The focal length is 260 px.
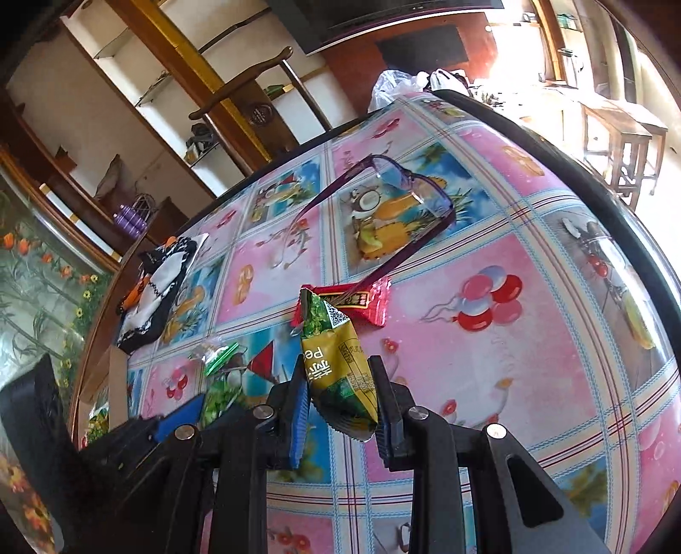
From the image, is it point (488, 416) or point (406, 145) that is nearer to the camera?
point (488, 416)

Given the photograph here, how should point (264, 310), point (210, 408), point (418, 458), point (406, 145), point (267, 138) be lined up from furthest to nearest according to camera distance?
point (267, 138) → point (406, 145) → point (264, 310) → point (210, 408) → point (418, 458)

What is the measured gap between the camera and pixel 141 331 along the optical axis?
12.00 inches

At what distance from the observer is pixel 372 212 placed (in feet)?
0.76

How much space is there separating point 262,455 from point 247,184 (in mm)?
501

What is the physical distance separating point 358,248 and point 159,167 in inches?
66.93

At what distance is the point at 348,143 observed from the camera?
13.68 inches

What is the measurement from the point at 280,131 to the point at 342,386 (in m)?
0.98

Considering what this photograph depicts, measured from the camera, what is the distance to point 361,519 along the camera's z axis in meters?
0.10

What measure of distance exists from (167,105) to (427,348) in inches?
64.02

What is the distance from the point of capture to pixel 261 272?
10.48 inches

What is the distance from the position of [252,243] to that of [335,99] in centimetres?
127.5

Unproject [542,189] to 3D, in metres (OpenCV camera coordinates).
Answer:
(0.153, -0.078, 0.138)

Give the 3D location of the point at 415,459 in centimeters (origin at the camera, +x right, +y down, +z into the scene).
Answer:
(2.3, 4.8, 6.2)

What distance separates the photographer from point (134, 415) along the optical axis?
0.26 m

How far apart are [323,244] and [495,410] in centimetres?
19.5

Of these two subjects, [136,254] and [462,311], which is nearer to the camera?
[462,311]

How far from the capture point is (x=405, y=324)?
15.9 cm

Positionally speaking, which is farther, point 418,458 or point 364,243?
point 364,243

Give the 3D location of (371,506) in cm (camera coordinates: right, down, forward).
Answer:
(1.9, 11.5, 10.6)

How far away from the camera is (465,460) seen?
6.0cm

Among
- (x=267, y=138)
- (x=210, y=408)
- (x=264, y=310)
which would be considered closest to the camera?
(x=210, y=408)

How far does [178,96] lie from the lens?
35.40 inches
